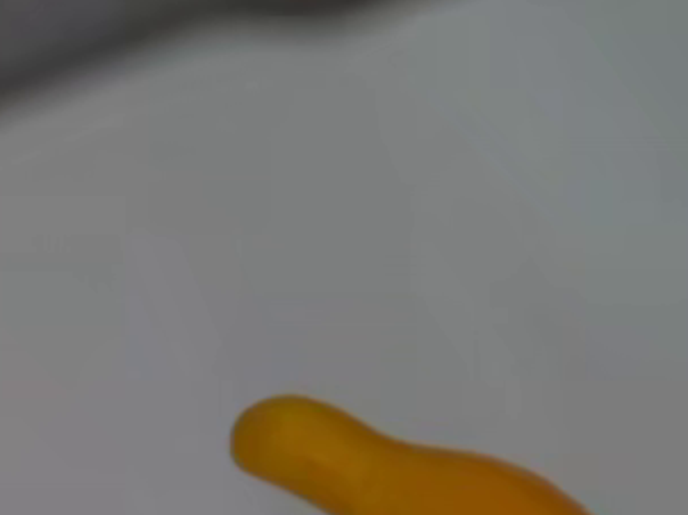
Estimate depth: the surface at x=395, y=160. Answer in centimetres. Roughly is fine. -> 45 cm.
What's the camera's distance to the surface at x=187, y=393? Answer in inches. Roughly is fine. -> 16 in.
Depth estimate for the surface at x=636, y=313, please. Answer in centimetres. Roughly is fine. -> 40 cm.
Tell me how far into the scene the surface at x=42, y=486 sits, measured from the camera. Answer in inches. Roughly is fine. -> 16 in.
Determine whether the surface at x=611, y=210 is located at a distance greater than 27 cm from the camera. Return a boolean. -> True
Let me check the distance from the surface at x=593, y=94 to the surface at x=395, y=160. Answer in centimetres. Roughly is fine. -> 7 cm.
